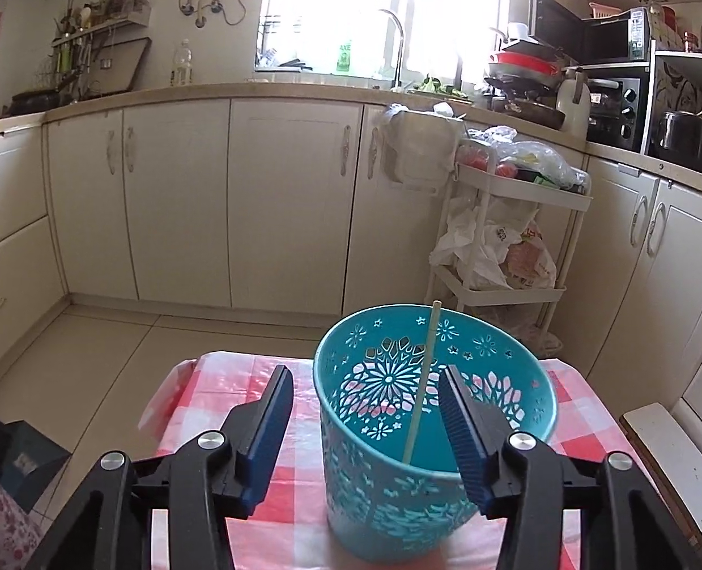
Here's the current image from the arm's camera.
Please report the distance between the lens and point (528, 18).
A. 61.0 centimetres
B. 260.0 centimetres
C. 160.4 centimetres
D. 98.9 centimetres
D

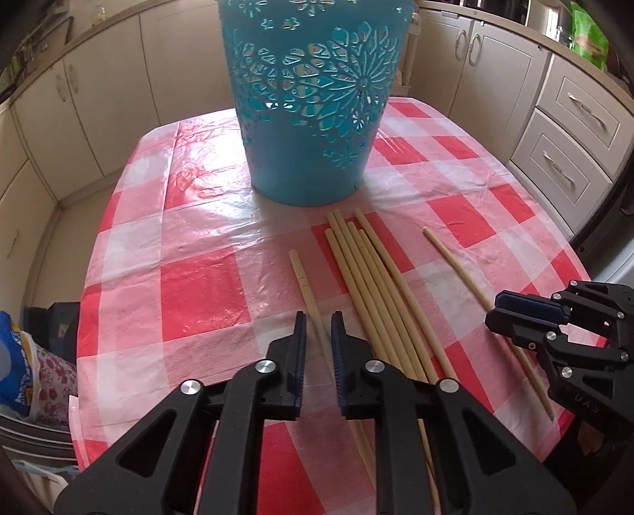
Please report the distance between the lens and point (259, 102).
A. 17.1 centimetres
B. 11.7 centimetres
B

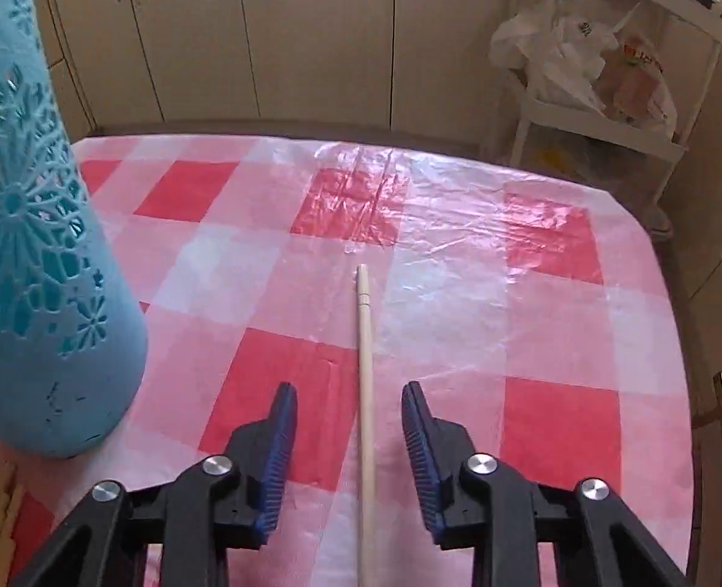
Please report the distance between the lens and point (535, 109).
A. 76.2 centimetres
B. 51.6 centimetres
B

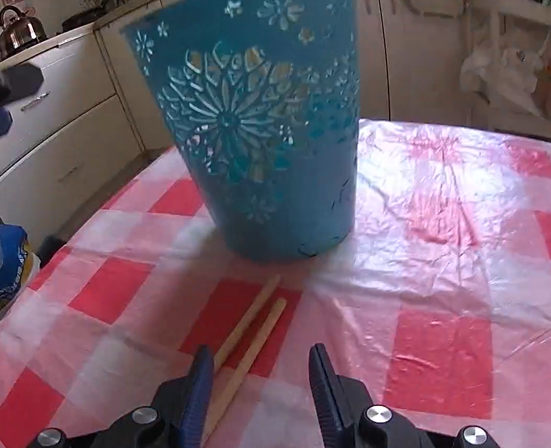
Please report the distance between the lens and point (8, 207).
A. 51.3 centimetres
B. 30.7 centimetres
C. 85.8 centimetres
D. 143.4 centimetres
C

